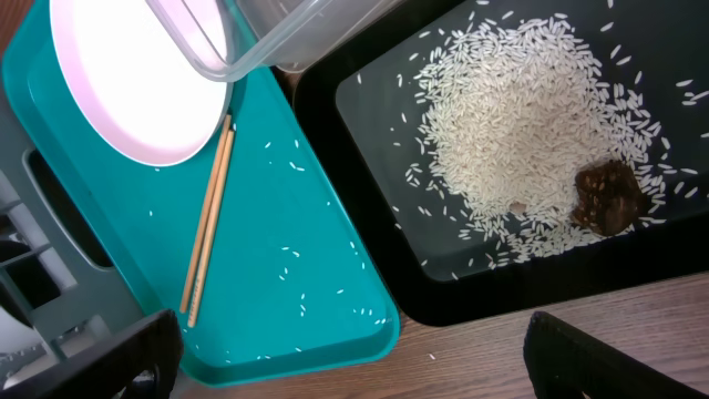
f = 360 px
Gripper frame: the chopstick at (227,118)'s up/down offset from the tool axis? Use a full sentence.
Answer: The vertical component of the chopstick at (227,118)'s offset from the gripper axis, in the wrist image, is 0.010 metres up.
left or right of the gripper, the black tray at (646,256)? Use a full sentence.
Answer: The side of the gripper that the black tray at (646,256) is on is the right.
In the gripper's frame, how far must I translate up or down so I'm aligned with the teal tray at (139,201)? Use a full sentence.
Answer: The gripper's vertical error to the teal tray at (139,201), expressed in its own frame, is 0.085 metres down.
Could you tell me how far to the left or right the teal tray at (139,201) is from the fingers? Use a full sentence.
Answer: The side-to-side move that centers the gripper on the teal tray at (139,201) is 0.222 metres left.
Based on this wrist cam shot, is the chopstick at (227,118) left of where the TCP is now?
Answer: Yes
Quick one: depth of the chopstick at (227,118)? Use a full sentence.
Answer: Looking through the camera, the chopstick at (227,118) is about 0.289 metres away.
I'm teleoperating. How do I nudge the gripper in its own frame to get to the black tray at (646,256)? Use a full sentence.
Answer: Measured from the fingertips in the gripper's frame, the black tray at (646,256) lies 0.172 metres right, 0.047 metres down and 0.105 metres forward.
